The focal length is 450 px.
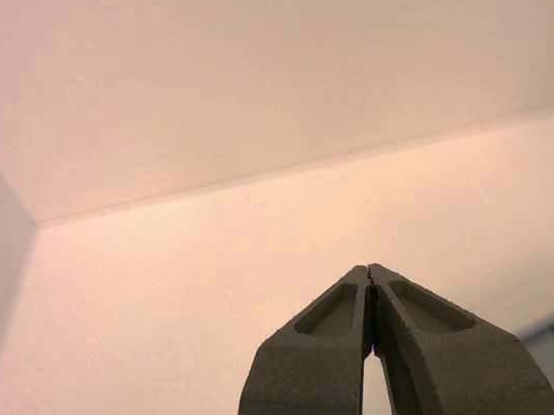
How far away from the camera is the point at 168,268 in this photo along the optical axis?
1.905 feet

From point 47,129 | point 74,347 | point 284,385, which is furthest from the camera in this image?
point 47,129

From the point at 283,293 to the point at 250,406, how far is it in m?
0.458

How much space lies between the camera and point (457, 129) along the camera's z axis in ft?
2.260

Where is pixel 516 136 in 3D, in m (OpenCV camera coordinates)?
(0.374, -0.112, 0.651)

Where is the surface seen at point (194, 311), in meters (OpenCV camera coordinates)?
(-0.092, 0.120, 0.528)

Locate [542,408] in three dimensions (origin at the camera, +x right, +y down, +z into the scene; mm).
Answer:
(41, 32, 65)

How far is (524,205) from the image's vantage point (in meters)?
0.552

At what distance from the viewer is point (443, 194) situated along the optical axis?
1.934ft

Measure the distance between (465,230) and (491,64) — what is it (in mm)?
267

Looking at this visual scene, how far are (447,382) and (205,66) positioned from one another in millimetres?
551

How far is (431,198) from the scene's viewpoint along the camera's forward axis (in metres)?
0.589

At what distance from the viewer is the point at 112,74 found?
562 mm

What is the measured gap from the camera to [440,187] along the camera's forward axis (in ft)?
1.971

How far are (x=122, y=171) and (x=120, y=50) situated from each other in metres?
0.175

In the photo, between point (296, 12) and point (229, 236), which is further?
point (229, 236)

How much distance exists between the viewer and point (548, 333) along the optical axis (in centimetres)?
35.7

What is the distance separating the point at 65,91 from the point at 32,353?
0.304 meters

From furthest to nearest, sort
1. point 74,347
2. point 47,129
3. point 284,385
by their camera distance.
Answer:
point 47,129 > point 74,347 > point 284,385

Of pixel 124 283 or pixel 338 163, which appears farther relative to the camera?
pixel 338 163

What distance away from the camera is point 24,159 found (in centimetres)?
62.4

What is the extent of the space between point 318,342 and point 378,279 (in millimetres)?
40

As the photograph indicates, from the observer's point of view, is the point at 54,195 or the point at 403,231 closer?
the point at 403,231
